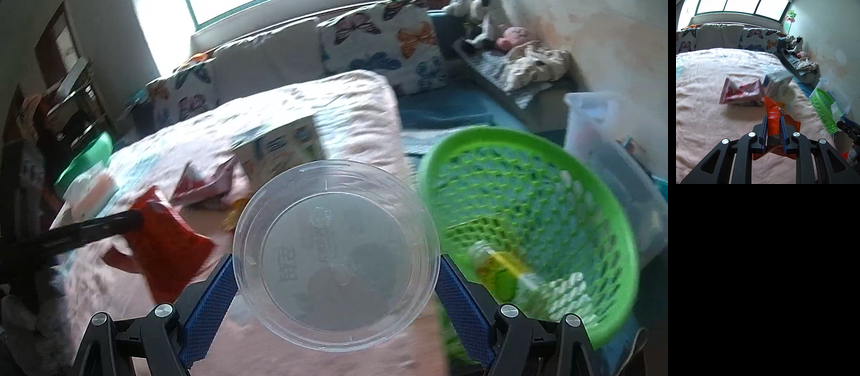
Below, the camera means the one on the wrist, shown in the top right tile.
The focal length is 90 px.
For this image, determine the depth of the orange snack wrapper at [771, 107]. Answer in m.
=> It's 0.118 m away.
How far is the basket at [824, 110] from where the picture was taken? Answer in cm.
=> Roughly 27.6 cm from the viewpoint.
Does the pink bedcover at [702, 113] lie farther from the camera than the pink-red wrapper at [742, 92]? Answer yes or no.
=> no
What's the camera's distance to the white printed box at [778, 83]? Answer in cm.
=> Roughly 25.1 cm.
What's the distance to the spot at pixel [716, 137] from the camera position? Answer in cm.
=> Roughly 14.2 cm.
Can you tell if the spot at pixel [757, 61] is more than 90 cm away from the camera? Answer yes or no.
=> no
